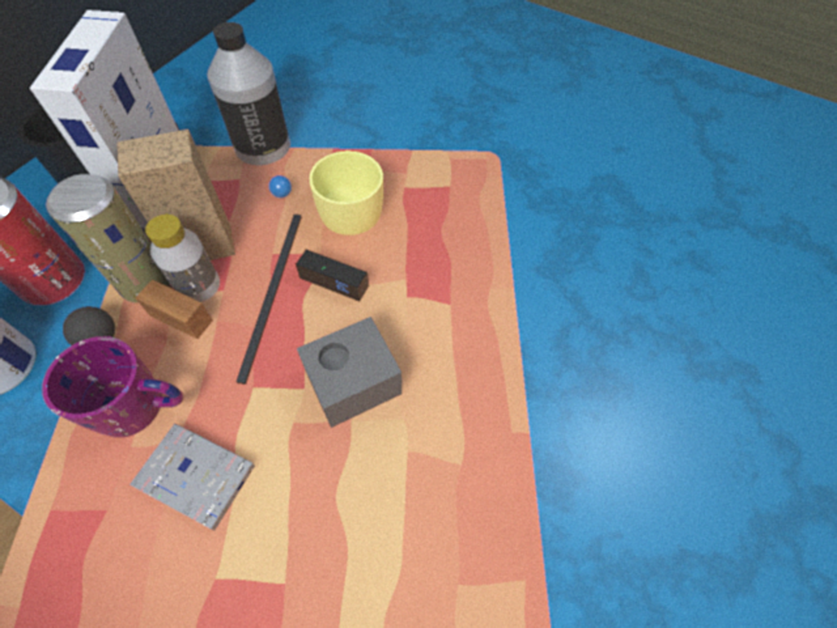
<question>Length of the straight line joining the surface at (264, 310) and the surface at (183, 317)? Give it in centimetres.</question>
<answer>7.6 centimetres</answer>
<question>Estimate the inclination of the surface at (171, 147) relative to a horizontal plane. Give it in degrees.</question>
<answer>0°</answer>
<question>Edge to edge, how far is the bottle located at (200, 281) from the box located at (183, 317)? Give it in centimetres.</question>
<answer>0.6 centimetres</answer>
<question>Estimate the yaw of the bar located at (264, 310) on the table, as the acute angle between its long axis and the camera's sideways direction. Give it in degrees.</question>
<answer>82°</answer>
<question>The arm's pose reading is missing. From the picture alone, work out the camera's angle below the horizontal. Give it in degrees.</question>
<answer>59°</answer>
